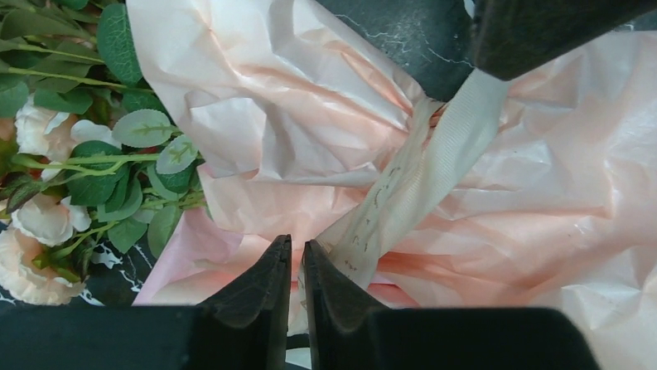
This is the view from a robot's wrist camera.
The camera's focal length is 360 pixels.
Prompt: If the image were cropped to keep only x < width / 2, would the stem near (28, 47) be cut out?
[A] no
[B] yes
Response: [A]

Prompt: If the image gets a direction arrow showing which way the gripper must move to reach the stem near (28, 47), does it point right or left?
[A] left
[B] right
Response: [A]

